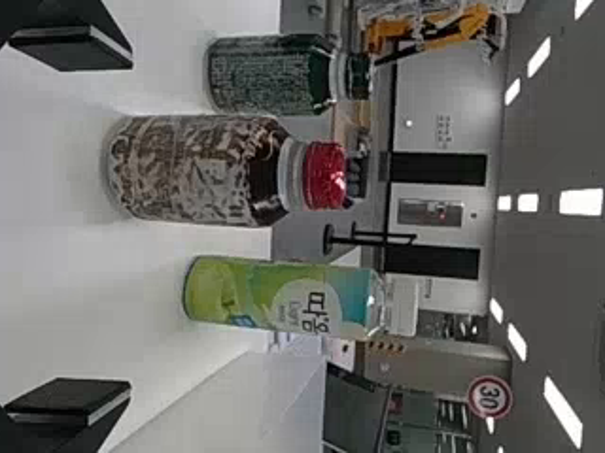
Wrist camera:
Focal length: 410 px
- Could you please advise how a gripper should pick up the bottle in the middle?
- Grip its body gently, keeping it upright.
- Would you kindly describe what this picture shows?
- A sideways view shows three bottles standing on a white surface between two dark gripper fingers, with a large indoor room behind them.
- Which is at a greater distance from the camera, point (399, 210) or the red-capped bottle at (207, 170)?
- point (399, 210)
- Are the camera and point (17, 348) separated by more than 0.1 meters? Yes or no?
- yes
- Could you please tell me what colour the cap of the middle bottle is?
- The cap of the middle bottle is red.
